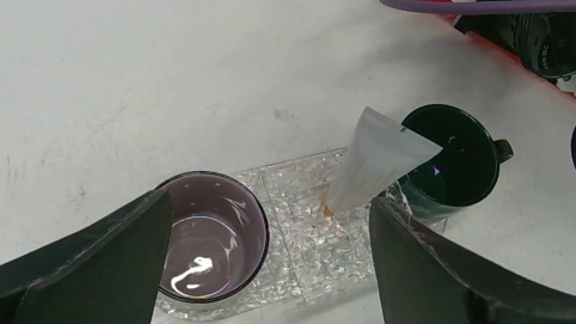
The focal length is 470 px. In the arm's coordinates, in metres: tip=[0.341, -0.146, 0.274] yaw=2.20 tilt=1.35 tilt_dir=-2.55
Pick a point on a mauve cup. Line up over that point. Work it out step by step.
Mauve cup: at (219, 238)
Going straight down, the gripper lands at: (226, 292)
Offset right in the picture ~ -0.004 m
Offset up in the picture ~ 0.056 m
Picture right, in the arm's axes = (cos(yaw), sin(yaw)) = (cos(2.20), sin(2.20)) = (-0.589, 0.808)
Picture up, in the arm's axes = (-sin(yaw), cos(yaw)) = (-0.808, -0.589)
Move = offset right * picture right + offset up * picture up = -0.004 * (-0.589, 0.808) + 0.056 * (-0.808, -0.589) = (-0.043, -0.036) m
Target = tip + move = (0.341, -0.146) + (-0.043, -0.036) = (0.298, -0.182) m
Distance to move = sqrt((-0.043)**2 + (-0.036)**2) = 0.056 m
Lined up to begin with (within 0.02 m)? 0.056 >= 0.02, so no
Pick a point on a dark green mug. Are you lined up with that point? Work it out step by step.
Dark green mug: at (460, 176)
Going straight down, the gripper lands at: (226, 292)
Offset right in the picture ~ 0.203 m
Offset up in the picture ~ 0.118 m
Picture right, in the arm's axes = (cos(yaw), sin(yaw)) = (cos(2.20), sin(2.20)) = (-0.589, 0.808)
Picture up, in the arm's axes = (-sin(yaw), cos(yaw)) = (-0.808, -0.589)
Move = offset right * picture right + offset up * picture up = 0.203 * (-0.589, 0.808) + 0.118 * (-0.808, -0.589) = (-0.215, 0.095) m
Target = tip + move = (0.341, -0.146) + (-0.215, 0.095) = (0.126, -0.051) m
Distance to move = sqrt((-0.215)**2 + 0.095**2) = 0.235 m
Lined up (within 0.02 m)? 0.235 >= 0.02, so no
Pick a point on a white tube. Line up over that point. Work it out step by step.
White tube: at (386, 151)
Going straight down, the gripper lands at: (226, 292)
Offset right in the picture ~ 0.086 m
Offset up in the picture ~ 0.077 m
Picture right, in the arm's axes = (cos(yaw), sin(yaw)) = (cos(2.20), sin(2.20)) = (-0.589, 0.808)
Picture up, in the arm's axes = (-sin(yaw), cos(yaw)) = (-0.808, -0.589)
Move = offset right * picture right + offset up * picture up = 0.086 * (-0.589, 0.808) + 0.077 * (-0.808, -0.589) = (-0.113, 0.024) m
Target = tip + move = (0.341, -0.146) + (-0.113, 0.024) = (0.228, -0.122) m
Distance to move = sqrt((-0.113)**2 + 0.024**2) = 0.116 m
Lined up to begin with (within 0.02 m)? 0.116 >= 0.02, so no
